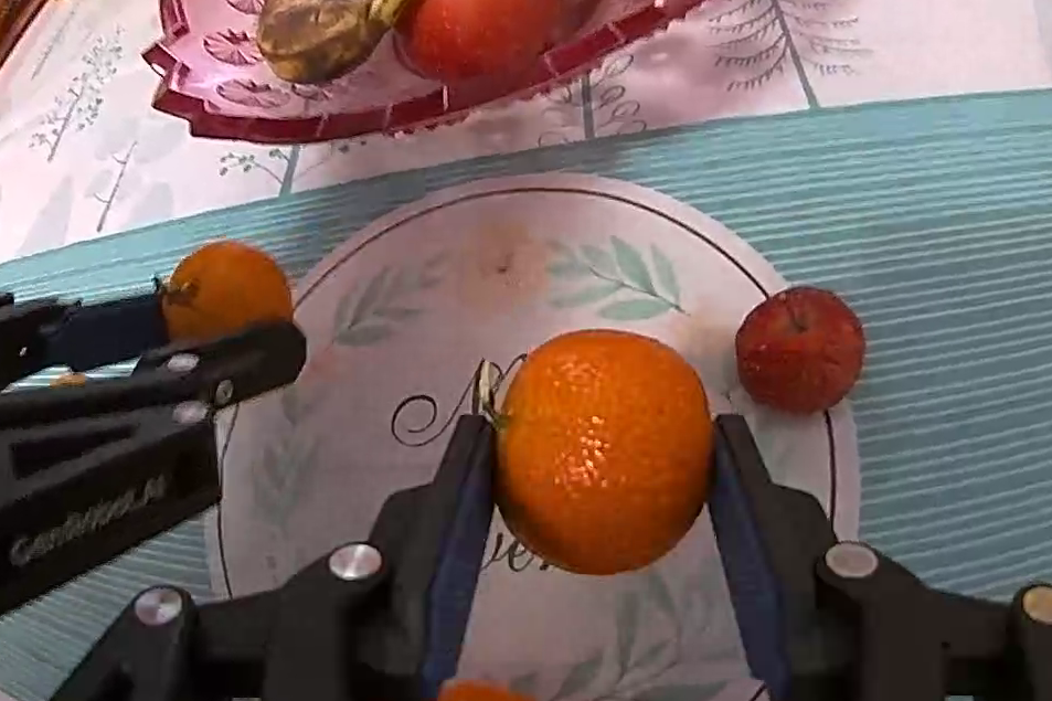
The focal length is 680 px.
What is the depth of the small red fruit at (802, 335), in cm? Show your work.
Actual span ≈ 3.2 cm
Edge pixels: (787, 413), (812, 287)
Span in the image = √((812 − 787)² + (413 − 287)²) = 128 px
Distance = focal length × actual span ÷ span in the image = 680 × 3.2 ÷ 128 = 17.0 cm
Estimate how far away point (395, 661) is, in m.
0.064
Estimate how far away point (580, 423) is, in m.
0.104
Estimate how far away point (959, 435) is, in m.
0.160
